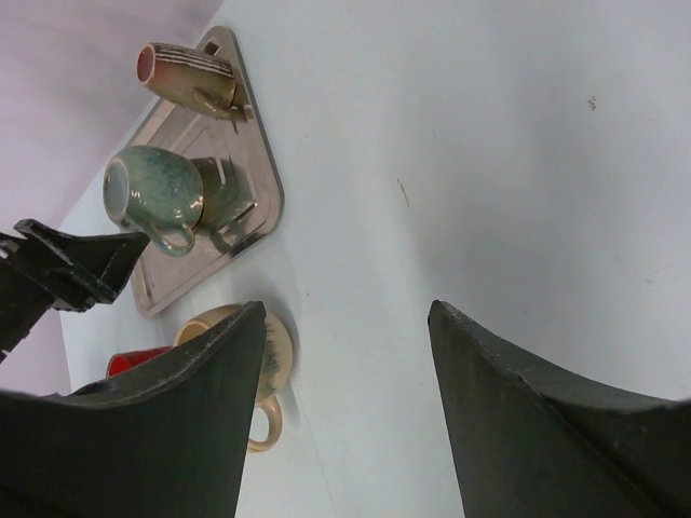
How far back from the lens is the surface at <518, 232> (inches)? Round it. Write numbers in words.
eleven inches

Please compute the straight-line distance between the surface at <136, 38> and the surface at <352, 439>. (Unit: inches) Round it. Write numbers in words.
twenty inches

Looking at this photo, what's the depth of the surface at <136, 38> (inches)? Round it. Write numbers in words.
twenty inches

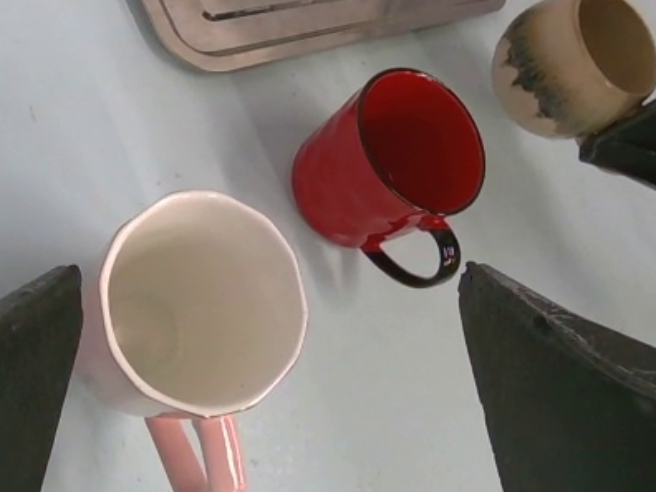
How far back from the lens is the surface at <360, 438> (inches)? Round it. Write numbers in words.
fifteen inches

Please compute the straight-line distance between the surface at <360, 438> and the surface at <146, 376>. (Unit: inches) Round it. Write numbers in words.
five inches

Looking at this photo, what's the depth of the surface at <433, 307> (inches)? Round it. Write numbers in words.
seventeen inches

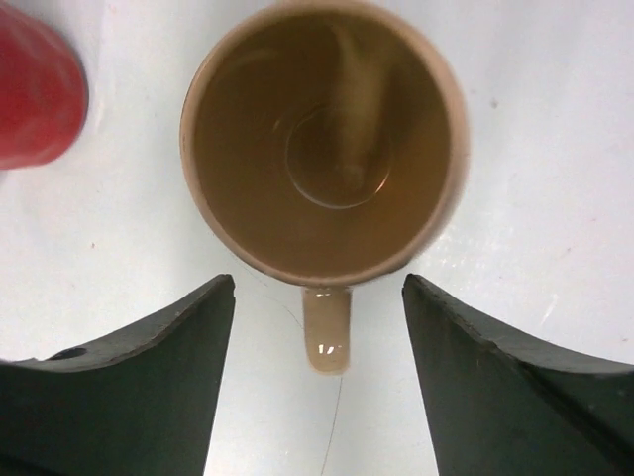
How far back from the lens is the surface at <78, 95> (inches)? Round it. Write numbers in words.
eight inches

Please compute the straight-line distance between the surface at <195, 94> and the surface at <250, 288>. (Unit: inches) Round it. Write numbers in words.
five inches

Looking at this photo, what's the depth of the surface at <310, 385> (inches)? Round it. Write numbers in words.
nine inches

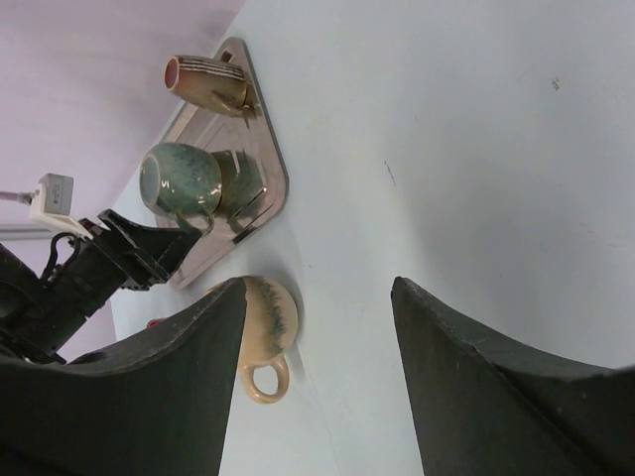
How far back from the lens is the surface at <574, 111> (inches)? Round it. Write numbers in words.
ten inches

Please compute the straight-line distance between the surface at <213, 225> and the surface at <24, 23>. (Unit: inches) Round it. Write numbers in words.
thirteen inches

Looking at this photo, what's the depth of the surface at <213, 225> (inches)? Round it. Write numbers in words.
twenty-two inches

